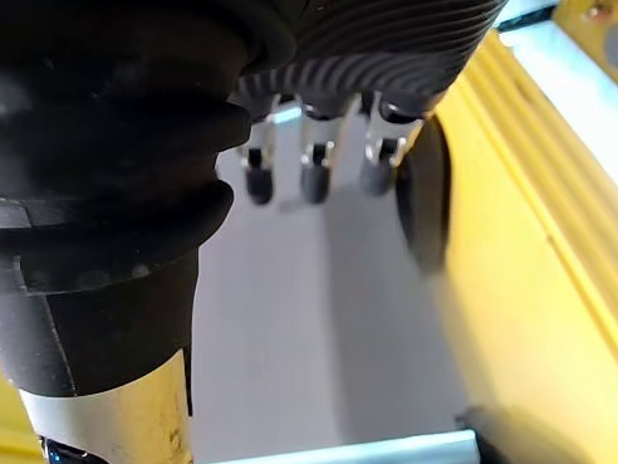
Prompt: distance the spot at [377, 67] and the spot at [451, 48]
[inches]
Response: Around 0.7 in.

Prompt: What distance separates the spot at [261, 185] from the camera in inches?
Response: Looks like 7.1 in.

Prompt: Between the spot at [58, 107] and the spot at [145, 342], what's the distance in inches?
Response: About 1.8 in apart.

